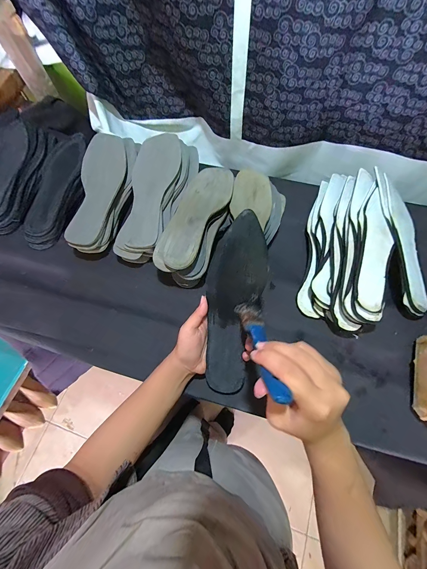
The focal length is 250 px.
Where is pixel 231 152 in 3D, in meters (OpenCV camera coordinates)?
(0.052, -0.367, 0.696)

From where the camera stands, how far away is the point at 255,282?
0.338 metres

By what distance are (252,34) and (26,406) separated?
138.3 cm

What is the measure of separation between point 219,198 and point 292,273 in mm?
193

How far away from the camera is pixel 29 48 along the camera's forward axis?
0.622m

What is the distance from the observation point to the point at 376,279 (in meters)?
0.402

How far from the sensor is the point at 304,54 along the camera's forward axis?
1.553 ft

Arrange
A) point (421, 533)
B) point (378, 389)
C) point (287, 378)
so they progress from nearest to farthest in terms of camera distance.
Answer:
point (287, 378) < point (378, 389) < point (421, 533)

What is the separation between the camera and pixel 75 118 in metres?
0.640

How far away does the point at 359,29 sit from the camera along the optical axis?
44.5 centimetres

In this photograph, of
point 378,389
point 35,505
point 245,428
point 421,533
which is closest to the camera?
point 35,505

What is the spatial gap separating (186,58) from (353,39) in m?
0.323

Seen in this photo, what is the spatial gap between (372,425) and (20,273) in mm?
674

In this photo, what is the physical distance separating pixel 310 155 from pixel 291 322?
1.681 feet

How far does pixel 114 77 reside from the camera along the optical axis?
599 millimetres

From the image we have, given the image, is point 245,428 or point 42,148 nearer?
point 42,148

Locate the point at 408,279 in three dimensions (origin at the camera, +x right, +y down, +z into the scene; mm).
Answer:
(322, -7, 414)

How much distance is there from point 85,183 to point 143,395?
42.0 cm

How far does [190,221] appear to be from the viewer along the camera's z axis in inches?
16.94

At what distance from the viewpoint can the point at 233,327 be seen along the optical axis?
1.166ft

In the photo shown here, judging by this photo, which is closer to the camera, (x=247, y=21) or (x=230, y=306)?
(x=230, y=306)

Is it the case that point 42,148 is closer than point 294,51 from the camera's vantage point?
No

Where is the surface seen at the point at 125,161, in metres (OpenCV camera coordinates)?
(-0.179, -0.251, 0.510)
